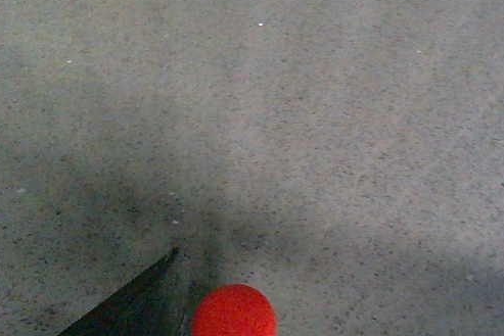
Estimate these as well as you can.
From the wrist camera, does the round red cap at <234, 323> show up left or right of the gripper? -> Left, I think.
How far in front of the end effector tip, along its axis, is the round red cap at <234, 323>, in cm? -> 4.8 cm in the pointing direction.
